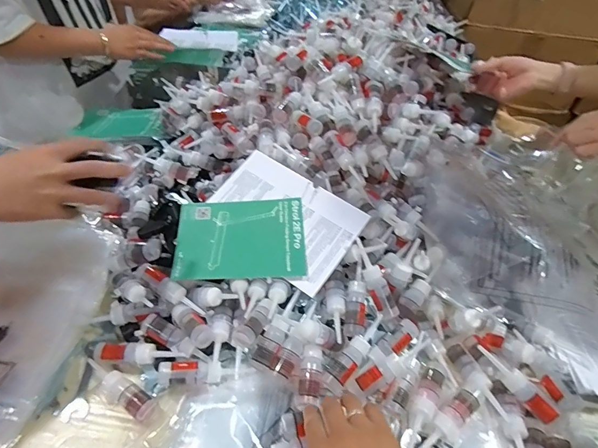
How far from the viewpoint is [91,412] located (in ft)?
1.445

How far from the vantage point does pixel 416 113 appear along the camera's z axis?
66.8 cm

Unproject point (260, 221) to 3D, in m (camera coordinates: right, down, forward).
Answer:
(-0.055, -0.004, 0.549)

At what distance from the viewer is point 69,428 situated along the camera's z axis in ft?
1.400

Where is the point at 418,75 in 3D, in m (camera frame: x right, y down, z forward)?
(0.227, -0.282, 0.739)

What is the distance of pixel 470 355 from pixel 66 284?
54.0 centimetres

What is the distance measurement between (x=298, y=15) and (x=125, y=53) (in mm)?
526

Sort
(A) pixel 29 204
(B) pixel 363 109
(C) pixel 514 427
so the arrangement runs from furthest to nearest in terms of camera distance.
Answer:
(B) pixel 363 109, (C) pixel 514 427, (A) pixel 29 204

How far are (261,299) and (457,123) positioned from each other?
0.537 meters

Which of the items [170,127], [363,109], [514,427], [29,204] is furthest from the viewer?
[170,127]

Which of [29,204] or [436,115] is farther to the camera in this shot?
[436,115]

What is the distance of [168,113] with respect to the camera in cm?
78.7

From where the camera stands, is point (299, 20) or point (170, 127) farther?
point (299, 20)

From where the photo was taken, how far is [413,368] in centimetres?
46.9

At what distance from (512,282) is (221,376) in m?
0.417

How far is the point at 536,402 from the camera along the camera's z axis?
0.435 meters

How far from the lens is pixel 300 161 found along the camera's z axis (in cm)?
60.0

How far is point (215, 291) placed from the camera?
481mm

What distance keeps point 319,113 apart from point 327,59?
151mm

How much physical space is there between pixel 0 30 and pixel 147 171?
1.127 ft

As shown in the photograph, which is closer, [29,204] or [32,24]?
[29,204]

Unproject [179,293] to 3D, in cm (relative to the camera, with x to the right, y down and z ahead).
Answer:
(-15.3, 8.9, 48.9)

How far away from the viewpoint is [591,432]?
44.8cm
